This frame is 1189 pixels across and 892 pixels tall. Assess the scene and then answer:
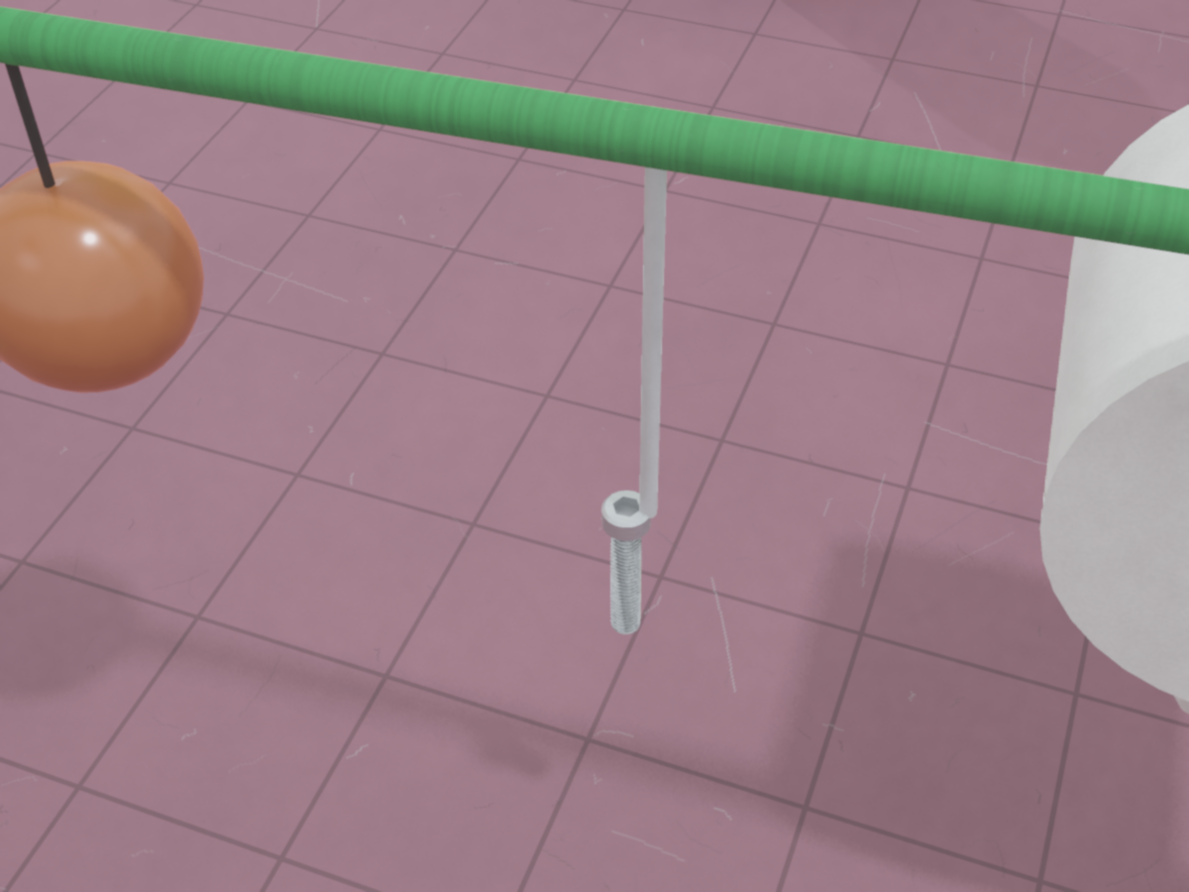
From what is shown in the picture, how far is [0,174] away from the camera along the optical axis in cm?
54.2

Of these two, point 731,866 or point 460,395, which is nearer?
point 731,866

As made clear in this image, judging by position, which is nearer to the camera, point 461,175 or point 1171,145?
point 1171,145

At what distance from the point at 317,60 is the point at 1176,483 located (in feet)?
0.491

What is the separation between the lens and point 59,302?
0.881 feet

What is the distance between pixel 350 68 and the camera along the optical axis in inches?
9.29

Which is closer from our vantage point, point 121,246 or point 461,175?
point 121,246

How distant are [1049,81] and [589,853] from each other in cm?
36.3

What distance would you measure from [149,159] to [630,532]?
0.330 meters

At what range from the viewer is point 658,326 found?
0.254 meters

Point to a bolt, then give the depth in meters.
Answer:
[625, 557], 0.295 meters

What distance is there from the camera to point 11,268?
0.881ft

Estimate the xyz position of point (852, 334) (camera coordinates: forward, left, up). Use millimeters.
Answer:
(479, -80, 34)

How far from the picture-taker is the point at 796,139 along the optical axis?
0.222 metres

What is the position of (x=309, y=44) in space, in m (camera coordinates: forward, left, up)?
(0.601, 0.111, 0.156)

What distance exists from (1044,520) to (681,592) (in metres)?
0.161

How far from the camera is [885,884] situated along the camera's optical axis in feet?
1.142

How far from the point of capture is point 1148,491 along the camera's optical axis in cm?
24.8
